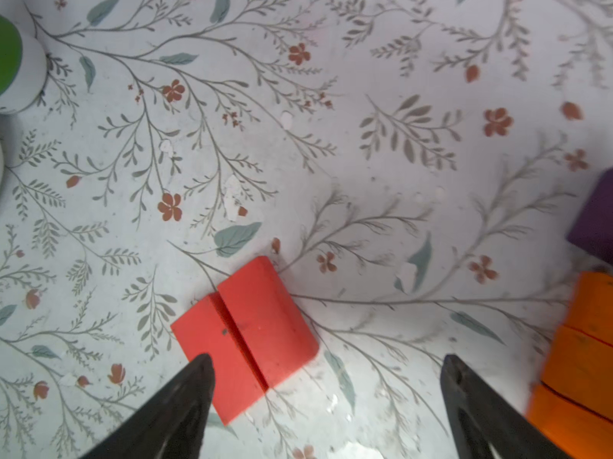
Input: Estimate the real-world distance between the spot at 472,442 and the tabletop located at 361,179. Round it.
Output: Roughly 0.12 m.
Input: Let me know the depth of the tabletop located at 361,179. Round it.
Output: Roughly 0.15 m.
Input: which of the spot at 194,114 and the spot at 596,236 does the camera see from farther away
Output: The spot at 194,114.
